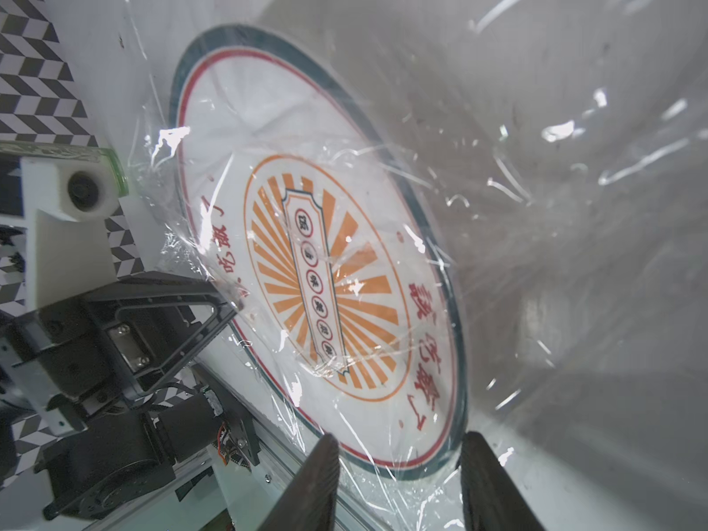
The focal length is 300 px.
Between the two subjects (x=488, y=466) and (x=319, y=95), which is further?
(x=319, y=95)

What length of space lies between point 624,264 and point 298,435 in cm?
22.7

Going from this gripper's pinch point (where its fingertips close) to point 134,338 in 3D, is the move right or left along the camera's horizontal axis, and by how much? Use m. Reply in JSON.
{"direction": "left", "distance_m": 0.139}

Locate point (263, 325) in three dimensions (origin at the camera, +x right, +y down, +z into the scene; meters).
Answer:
(-0.060, 0.038, 0.202)

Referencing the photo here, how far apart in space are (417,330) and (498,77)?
0.079 metres

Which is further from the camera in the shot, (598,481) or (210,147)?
(210,147)

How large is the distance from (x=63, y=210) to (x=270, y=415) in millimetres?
199

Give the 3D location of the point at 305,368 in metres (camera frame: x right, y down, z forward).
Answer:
(-0.029, 0.059, 0.183)

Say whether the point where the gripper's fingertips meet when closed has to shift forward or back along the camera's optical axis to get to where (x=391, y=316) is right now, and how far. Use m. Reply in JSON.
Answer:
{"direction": "forward", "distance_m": 0.023}

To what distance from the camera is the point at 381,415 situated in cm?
15.0

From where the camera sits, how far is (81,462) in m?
0.304

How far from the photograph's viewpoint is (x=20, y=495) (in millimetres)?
291

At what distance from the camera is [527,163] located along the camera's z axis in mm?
67

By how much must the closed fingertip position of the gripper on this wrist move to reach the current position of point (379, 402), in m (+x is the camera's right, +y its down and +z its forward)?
(0.008, 0.012, 0.052)

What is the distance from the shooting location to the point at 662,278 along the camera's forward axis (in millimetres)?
57

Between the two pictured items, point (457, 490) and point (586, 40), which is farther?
point (457, 490)

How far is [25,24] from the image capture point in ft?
1.480

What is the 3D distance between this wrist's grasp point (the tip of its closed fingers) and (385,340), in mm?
39

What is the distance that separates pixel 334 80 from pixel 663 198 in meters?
0.083

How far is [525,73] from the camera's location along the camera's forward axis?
0.062 metres

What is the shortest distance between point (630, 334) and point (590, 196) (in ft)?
0.110

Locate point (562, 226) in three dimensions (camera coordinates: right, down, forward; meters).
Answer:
(0.049, -0.009, 0.068)

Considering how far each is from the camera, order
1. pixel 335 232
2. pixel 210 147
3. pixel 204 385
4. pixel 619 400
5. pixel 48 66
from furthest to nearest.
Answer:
pixel 48 66 > pixel 204 385 > pixel 210 147 > pixel 335 232 > pixel 619 400

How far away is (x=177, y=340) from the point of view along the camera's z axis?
19.8cm

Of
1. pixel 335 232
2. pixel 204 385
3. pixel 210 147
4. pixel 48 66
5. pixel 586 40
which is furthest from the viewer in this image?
pixel 48 66

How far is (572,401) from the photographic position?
8.6 cm

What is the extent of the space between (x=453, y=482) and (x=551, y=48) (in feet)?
0.495
